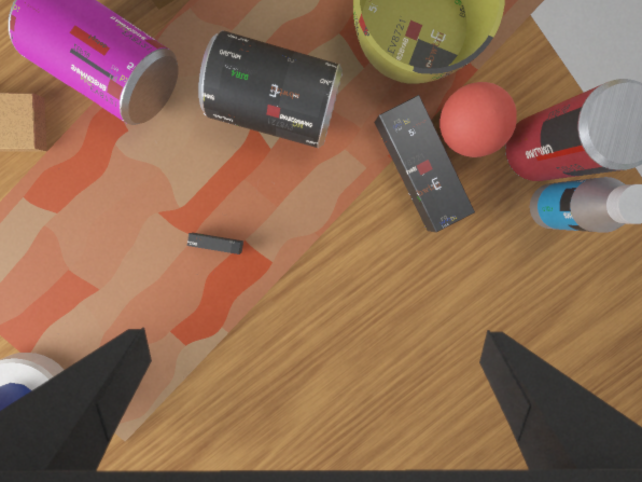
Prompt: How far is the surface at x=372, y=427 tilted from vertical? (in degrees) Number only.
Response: 90

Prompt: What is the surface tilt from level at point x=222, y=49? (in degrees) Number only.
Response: 21

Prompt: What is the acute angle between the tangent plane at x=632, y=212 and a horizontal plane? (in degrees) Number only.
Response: 0

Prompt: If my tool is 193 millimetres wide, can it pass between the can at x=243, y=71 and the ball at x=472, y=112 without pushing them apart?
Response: No.

